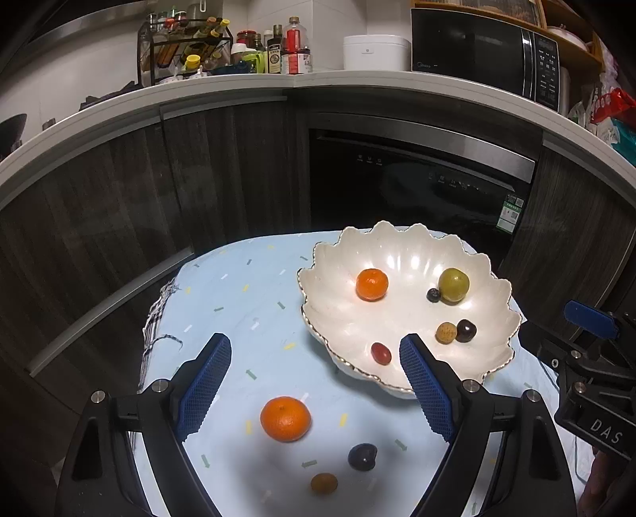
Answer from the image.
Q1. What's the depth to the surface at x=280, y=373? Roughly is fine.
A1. About 26 centimeters

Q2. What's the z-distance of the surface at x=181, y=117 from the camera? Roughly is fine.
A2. About 38 centimeters

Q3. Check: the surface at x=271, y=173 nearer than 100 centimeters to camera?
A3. Yes

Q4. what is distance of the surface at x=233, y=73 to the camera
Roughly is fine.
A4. About 48 centimeters

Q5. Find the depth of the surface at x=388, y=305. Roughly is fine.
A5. About 33 centimeters

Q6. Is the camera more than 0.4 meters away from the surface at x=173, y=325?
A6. No

